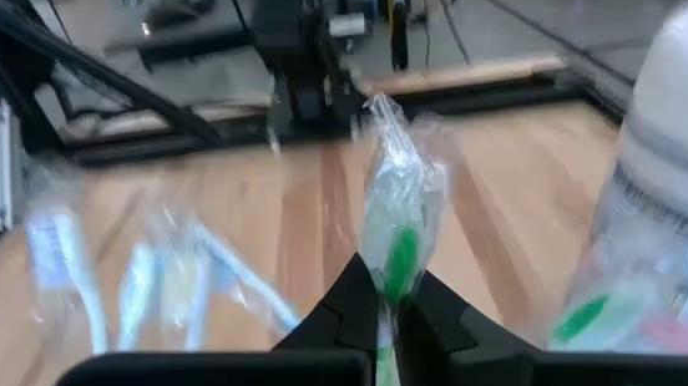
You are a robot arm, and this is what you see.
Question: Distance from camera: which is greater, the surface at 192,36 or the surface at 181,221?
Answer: The surface at 192,36

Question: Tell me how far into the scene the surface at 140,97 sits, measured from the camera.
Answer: 0.504 metres

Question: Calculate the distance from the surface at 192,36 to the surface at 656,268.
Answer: 0.877 metres

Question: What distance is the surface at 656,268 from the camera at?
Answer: 0.157 metres

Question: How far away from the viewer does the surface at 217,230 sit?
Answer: 0.418 metres

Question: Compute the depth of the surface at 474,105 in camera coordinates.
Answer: 0.546 metres

